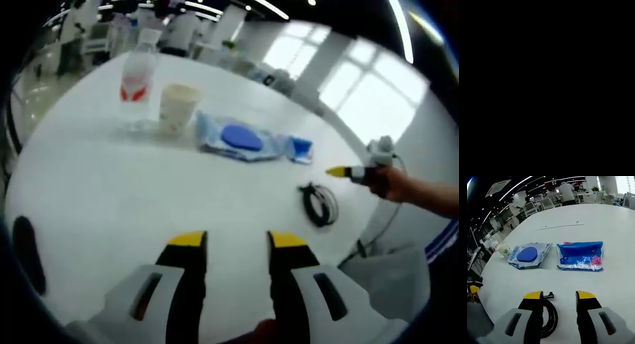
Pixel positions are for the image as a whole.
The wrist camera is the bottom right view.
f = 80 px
[request] Distance, the blue lid at pixel 528,255 to the blue bag at pixel 581,256 in cm? Roughly is fine. Digits only.
[reply] 20
[request] How far back from the lens is the blue lid at pixel 528,255 in cm? Roughly is fine. Digits only.
[reply] 29
[request] Who's farther from the camera here, the blue bag at pixel 581,256 or point 589,199?
[reply] point 589,199
[request] depth of point 546,294
In cm, please. Roughly is fine. Digits only.
[reply] 18
[request] How far away from the viewer does point 538,202 sit in cm? Roughly is fine. Digits only.
[reply] 261
